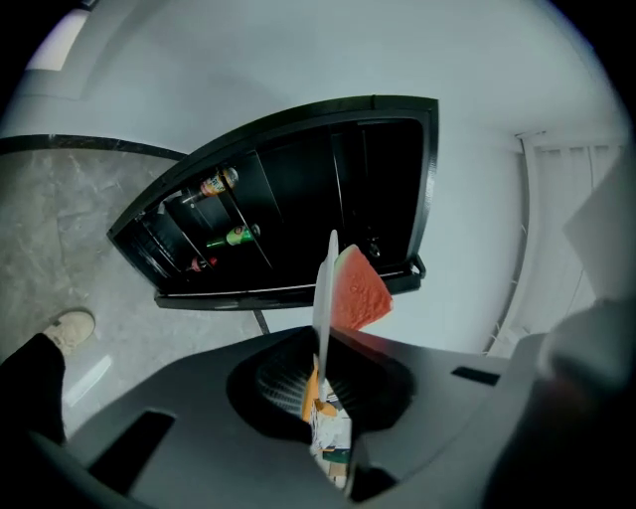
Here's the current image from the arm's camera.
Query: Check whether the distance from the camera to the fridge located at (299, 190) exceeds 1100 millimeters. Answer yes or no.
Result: No
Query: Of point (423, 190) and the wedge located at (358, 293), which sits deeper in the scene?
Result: point (423, 190)
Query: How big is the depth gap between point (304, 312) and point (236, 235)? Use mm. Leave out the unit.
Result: 715
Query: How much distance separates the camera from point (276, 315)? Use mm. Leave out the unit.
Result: 1250
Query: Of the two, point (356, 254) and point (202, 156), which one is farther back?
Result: point (202, 156)
